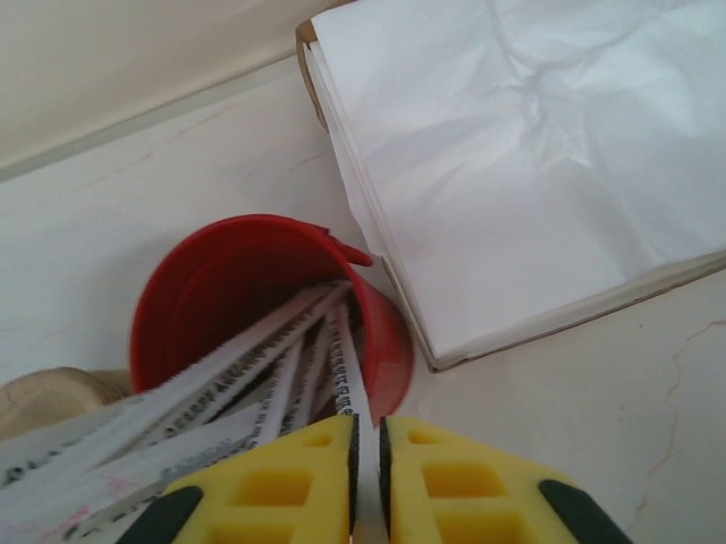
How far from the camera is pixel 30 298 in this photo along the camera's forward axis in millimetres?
333

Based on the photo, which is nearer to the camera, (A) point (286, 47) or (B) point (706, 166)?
(B) point (706, 166)

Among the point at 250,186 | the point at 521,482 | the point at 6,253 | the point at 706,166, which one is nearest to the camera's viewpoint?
the point at 521,482

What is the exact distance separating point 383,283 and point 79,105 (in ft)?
0.93

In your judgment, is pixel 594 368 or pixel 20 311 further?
pixel 20 311

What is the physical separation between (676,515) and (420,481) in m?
0.22

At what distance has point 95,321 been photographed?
1.025ft

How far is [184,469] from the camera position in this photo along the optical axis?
0.11m

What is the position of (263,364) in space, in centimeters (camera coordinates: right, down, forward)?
(-3.6, 3.4, 16.1)

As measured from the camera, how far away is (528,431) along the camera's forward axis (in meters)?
0.23

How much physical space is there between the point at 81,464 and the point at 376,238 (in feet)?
0.51

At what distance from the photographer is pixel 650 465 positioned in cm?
21.4

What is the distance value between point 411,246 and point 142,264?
0.664 ft

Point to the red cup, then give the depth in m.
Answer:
[227, 288], 0.214 m

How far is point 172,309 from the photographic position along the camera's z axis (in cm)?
18.9

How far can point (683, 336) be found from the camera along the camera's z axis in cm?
22.2

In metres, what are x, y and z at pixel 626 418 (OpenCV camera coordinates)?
(0.131, 0.074, 0.221)

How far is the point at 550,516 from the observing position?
0.182 feet
